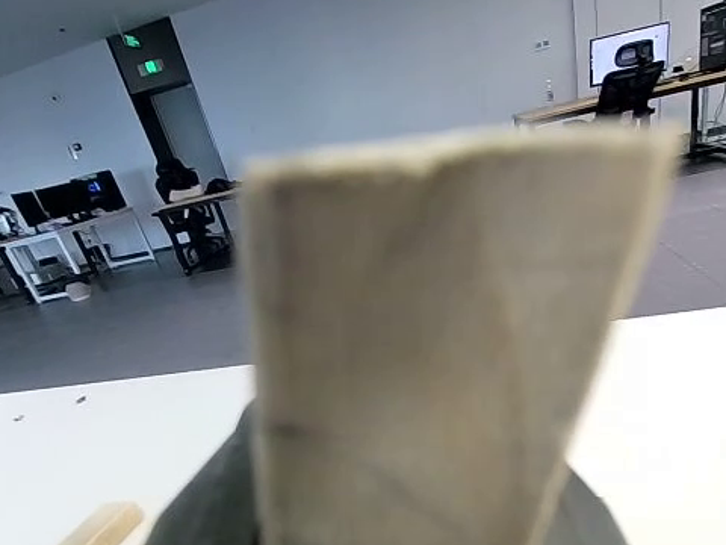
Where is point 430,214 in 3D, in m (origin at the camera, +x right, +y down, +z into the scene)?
(0.006, -0.005, 0.041)

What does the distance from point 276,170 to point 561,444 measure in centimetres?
4.0

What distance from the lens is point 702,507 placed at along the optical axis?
0.23 metres

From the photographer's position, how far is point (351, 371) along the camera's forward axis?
0.04 meters

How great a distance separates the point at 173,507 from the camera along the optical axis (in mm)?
68

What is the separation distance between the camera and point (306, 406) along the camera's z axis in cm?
4.6

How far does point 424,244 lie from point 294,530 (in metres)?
0.04

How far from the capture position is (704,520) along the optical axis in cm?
22.1

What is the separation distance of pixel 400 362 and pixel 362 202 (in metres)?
0.02

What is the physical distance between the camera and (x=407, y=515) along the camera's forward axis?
49 millimetres

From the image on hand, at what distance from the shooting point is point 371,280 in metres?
0.04

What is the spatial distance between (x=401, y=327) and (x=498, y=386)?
0.01 m

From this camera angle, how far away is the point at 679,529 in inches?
8.69

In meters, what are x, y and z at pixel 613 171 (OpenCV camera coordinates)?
(0.021, -0.009, 0.038)

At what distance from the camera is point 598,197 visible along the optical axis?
0.129 feet

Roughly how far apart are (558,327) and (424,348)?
0.043ft

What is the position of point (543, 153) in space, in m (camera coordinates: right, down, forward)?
(0.015, -0.010, 0.039)
